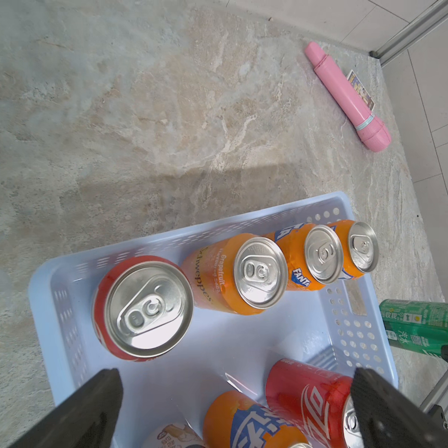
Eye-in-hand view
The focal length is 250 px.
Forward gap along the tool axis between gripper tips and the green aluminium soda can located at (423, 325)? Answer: 17cm
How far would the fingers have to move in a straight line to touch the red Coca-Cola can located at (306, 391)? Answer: 20cm
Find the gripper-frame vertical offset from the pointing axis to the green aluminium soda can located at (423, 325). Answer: down by 15cm
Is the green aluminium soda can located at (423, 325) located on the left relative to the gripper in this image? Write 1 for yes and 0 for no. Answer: 0
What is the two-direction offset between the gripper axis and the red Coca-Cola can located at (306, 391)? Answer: right by 7cm and down by 16cm
